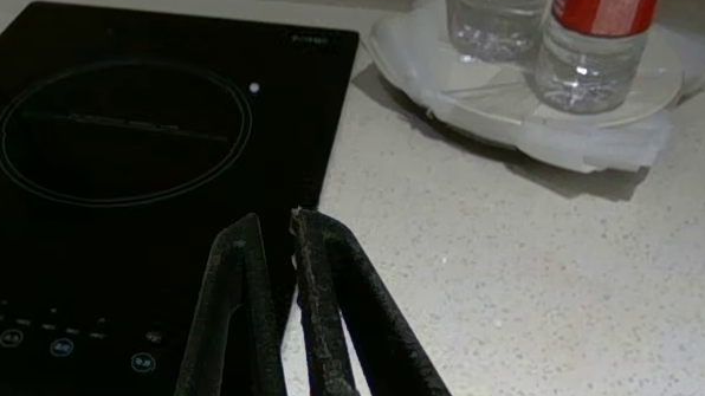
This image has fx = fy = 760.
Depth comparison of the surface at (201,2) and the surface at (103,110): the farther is the surface at (201,2).
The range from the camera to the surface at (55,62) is 61.3 cm.
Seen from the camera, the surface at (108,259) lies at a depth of 44.3 cm.
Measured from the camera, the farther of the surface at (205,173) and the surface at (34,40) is the surface at (34,40).
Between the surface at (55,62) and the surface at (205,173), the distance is 20.1 cm.
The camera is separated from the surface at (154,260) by 44.4 cm.
